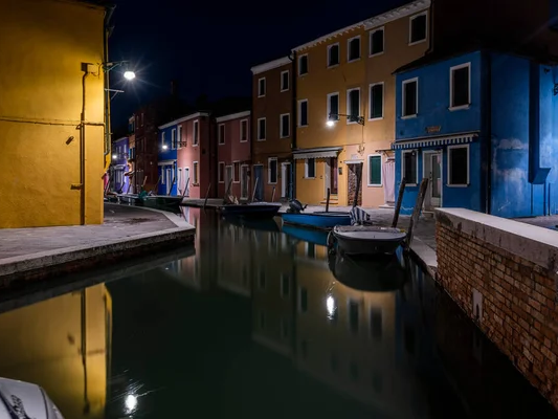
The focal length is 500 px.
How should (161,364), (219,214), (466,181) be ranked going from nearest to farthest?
(161,364)
(466,181)
(219,214)

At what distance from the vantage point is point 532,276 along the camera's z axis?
3798mm

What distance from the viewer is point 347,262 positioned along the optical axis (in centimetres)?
1107

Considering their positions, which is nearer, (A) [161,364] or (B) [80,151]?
(A) [161,364]

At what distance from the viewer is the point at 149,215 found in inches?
786

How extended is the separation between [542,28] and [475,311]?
1912cm

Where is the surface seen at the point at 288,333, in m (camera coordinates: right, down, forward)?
(0.12, 1.51, 6.12)

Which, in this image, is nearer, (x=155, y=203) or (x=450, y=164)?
(x=450, y=164)

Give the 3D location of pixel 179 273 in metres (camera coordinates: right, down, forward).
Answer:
(-1.92, 1.25, 9.78)

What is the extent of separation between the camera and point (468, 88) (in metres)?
16.5

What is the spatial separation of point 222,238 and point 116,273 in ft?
21.7

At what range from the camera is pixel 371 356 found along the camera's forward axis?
5.32 meters

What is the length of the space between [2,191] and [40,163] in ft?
3.77

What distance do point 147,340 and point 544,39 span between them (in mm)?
21082

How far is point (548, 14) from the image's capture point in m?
20.9

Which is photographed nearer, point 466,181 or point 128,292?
point 128,292

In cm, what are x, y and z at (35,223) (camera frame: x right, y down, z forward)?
(-647, 38, 1348)

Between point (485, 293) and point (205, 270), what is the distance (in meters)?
6.18

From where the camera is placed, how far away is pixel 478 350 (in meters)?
5.16

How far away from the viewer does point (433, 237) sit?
12.8 metres

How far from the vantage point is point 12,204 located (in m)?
13.1

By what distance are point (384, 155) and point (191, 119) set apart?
2004 centimetres

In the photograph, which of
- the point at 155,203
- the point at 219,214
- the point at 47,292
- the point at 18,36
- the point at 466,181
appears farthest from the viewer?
the point at 155,203
